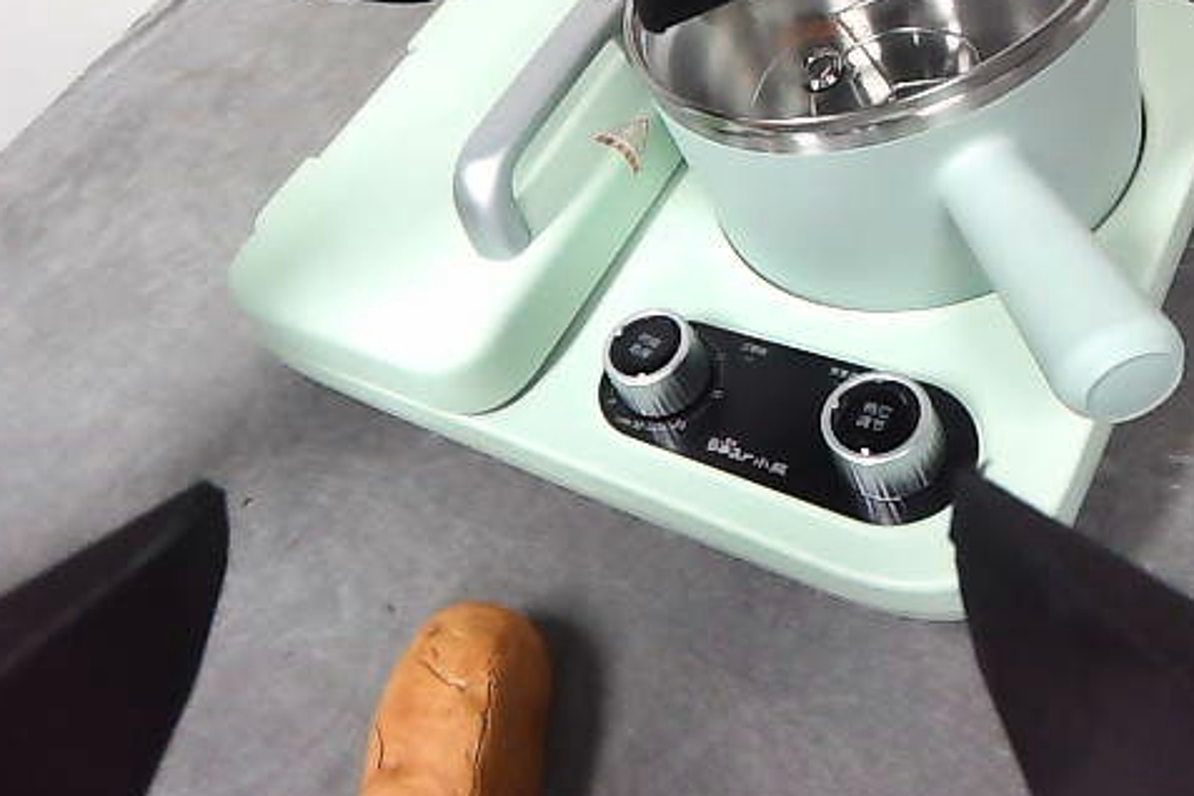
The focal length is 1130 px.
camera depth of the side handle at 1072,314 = 27.6 centimeters
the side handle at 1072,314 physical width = 2.9 centimeters
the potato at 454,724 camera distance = 35.3 centimeters
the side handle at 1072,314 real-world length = 8.6 centimeters
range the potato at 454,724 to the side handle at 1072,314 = 22.1 centimeters
